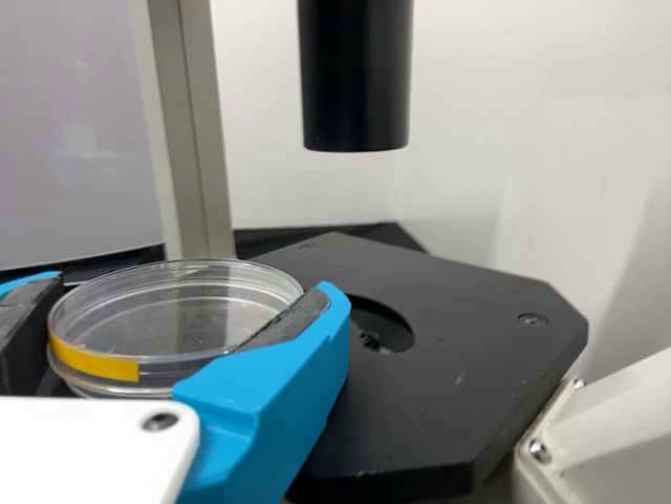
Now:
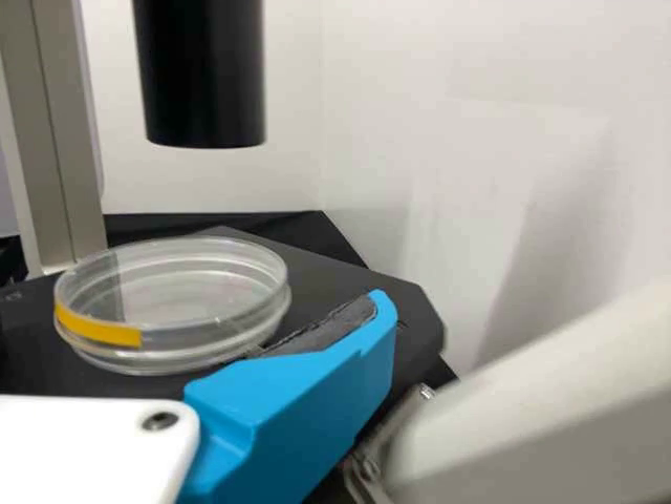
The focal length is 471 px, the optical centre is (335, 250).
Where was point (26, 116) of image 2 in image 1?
[174, 131]
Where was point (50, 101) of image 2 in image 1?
[193, 117]
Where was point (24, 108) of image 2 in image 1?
[172, 124]
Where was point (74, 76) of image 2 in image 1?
[212, 94]
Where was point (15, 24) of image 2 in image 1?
[165, 48]
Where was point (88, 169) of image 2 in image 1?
[221, 179]
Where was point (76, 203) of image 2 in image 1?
[210, 209]
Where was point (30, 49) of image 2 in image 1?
[178, 71]
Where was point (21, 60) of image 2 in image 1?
[170, 81]
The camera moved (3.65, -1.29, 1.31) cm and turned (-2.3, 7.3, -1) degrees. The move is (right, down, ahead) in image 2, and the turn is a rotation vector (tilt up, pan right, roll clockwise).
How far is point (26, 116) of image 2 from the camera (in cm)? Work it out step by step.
Match in image 1: (174, 131)
Lens distortion: small
Corrected for the turn = (174, 131) rotated by (2.3, -7.3, 1) degrees = (104, 100)
Shift in x = 104 - 26 = 78 px
Pixels from centre = 104 - 335 = -231 px
Depth = (focal length * move right - pixels from centre * move ahead) / shift = (471 * 3.65 - (-231) * 1.31) / 78 = (1719.15 - (-302.61)) / 78 = 2021.76 / 78 = 25.9 cm
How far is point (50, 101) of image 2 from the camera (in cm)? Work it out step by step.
Match in image 1: (193, 117)
Lens distortion: small
Corrected for the turn = (193, 117) rotated by (2.3, -7.3, 1) degrees = (125, 86)
Shift in x = 125 - 50 = 75 px
Pixels from centre = 125 - 335 = -210 px
Depth = (focal length * move right - pixels from centre * move ahead) / shift = (471 * 3.65 - (-210) * 1.31) / 75 = (1719.15 - (-275.1)) / 75 = 1994.25 / 75 = 26.6 cm
